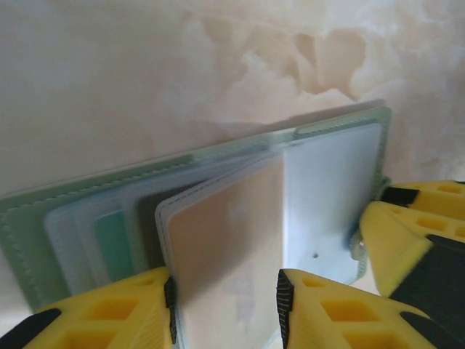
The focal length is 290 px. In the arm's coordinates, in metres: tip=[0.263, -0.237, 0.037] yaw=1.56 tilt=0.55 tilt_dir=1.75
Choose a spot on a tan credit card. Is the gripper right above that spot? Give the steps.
Tan credit card: pixel (225, 247)
Where the gripper would land: (216, 265)
Gap right in the image: about 0.004 m
Gap up in the image: about 0.005 m
Image right, in the arm's axes = (cos(yaw), sin(yaw)) = (cos(1.56), sin(1.56)) = (0.011, 1.000)
Image up, in the arm's axes = (-sin(yaw), cos(yaw)) = (-1.000, 0.011)
Move = gap right * image right + gap up * image up = 0.004 * (0.011, 1.000) + 0.005 * (-1.000, 0.011) = (-0.005, 0.004) m
Goal = tip + move = (0.263, -0.237) + (-0.005, 0.004) = (0.258, -0.233) m
Distance to move = sqrt((-0.005)^2 + 0.004^2) = 0.006 m
Lined up (within 0.02 m)? 0.006 < 0.02, so yes
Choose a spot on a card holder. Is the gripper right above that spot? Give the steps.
Card holder: pixel (22, 240)
Where the gripper would land: (216, 265)
Gap right in the image: about -0.054 m
Gap up in the image: about 0.019 m
Image right, in the arm's axes = (cos(yaw), sin(yaw)) = (cos(1.56), sin(1.56)) = (0.011, 1.000)
Image up, in the arm's axes = (-sin(yaw), cos(yaw)) = (-1.000, 0.011)
Move = gap right * image right + gap up * image up = -0.054 * (0.011, 1.000) + 0.019 * (-1.000, 0.011) = (-0.020, -0.054) m
Goal = tip + move = (0.263, -0.237) + (-0.020, -0.054) = (0.243, -0.291) m
Distance to move = sqrt((-0.020)^2 + (-0.054)^2) = 0.058 m
Lined up (within 0.02 m)? 0.058 >= 0.02, so no
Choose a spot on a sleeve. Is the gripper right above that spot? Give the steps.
Sleeve: pixel (218, 183)
Where the gripper would land: (216, 265)
Gap right in the image: about 0.004 m
Gap up in the image: about 0.028 m
Image right, in the arm's axes = (cos(yaw), sin(yaw)) = (cos(1.56), sin(1.56)) = (0.011, 1.000)
Image up, in the arm's axes = (-sin(yaw), cos(yaw)) = (-1.000, 0.011)
Move = gap right * image right + gap up * image up = 0.004 * (0.011, 1.000) + 0.028 * (-1.000, 0.011) = (-0.028, 0.004) m
Goal = tip + move = (0.263, -0.237) + (-0.028, 0.004) = (0.235, -0.233) m
Distance to move = sqrt((-0.028)^2 + 0.004^2) = 0.028 m
Lined up (within 0.02 m)? 0.028 >= 0.02, so no
